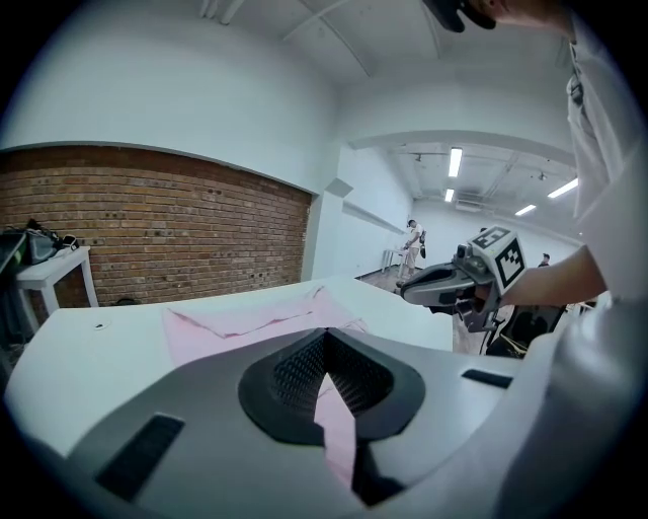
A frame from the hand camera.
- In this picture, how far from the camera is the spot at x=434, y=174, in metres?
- approx. 3.70 metres
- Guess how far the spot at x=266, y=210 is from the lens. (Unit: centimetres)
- approx. 145 centimetres
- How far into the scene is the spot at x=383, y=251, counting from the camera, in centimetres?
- approx. 441 centimetres
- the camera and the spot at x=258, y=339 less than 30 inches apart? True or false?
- true
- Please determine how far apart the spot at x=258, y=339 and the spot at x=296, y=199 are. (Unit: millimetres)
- approx. 1638 millimetres
